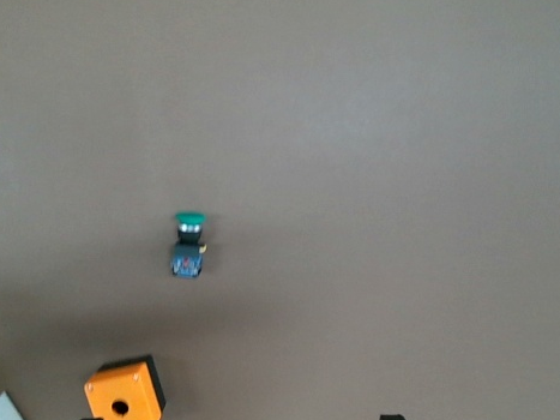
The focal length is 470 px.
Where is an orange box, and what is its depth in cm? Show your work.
Position in the image: (122, 391)
Edges: (90, 407), (161, 389)
Apparent span = √((161 − 90)² + (407 − 389)²) = 73 px
True span ≈ 8.9 cm
Depth = focal length × true span / apparent span = 470 × 8.9 / 73 = 57.3 cm
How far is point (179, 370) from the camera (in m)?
0.630
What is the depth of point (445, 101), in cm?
56.5
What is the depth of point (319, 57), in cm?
55.4
